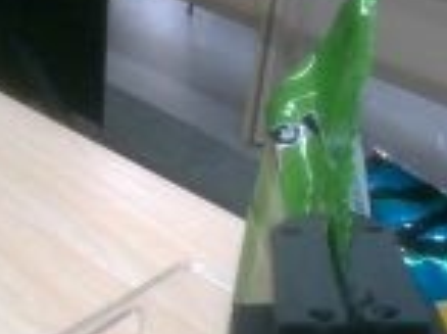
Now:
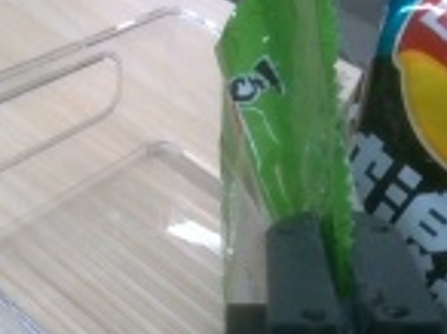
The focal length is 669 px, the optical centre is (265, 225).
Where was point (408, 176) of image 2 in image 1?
out of view
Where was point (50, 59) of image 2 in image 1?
[87, 322]
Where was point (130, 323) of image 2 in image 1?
out of view
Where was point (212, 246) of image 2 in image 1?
out of view
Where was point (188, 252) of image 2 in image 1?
out of view
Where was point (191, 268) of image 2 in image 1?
out of view
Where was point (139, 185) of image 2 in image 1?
out of view
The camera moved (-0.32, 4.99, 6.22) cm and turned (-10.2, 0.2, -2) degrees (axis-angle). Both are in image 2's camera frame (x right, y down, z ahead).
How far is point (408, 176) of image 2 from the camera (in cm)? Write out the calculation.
Match in image 1: out of view, so can't triangulate
Estimated depth ≈ 15.7 cm
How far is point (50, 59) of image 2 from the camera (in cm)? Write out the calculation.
Match in image 1: (87, 322)
Lens distortion: small
Corrected for the turn = (87, 322) rotated by (10.2, -0.2, 2) degrees = (85, 196)
Parallax in y = 196 − 59 = 137 px
Pixels from centre = 196 − 225 = -29 px
Depth = (focal length × move down − pixels from centre × move ahead) ÷ parallax = (669 × 4.99 − (-29) × 6.22) ÷ 137 = (3338.31 − (-180.38)) ÷ 137 = 3518.69 ÷ 137 = 25.7 cm
